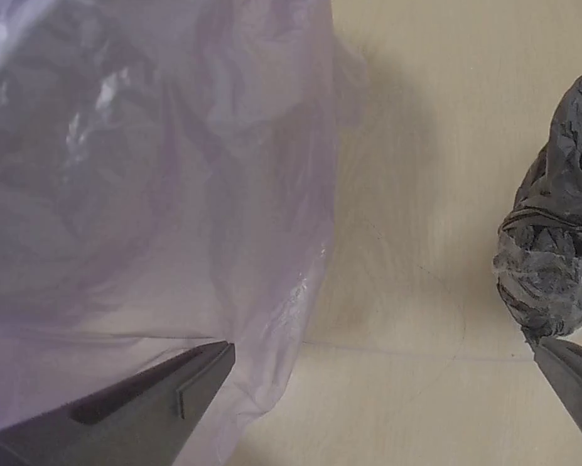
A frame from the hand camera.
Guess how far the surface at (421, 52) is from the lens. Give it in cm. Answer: 28.7 centimeters
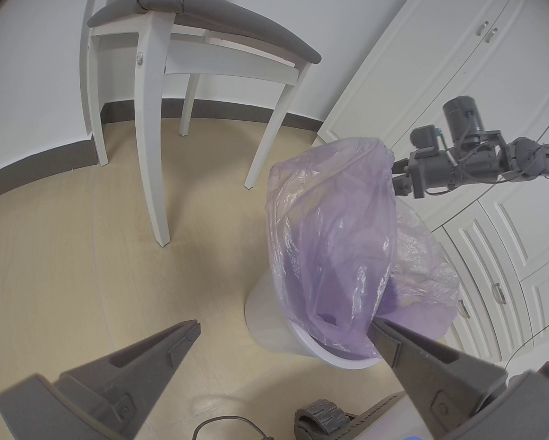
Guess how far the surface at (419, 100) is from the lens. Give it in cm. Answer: 53.5 centimeters
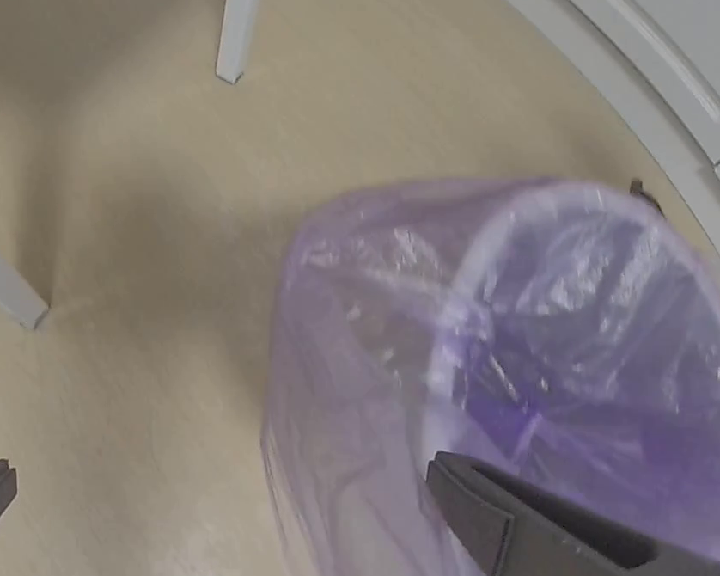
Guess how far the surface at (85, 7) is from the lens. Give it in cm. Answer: 40.4 centimeters
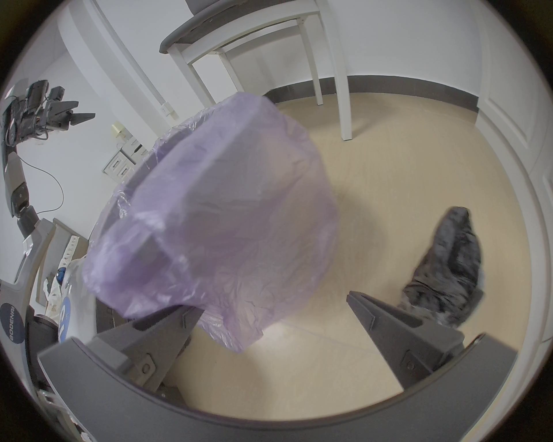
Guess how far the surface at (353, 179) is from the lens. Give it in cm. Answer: 31.3 centimeters
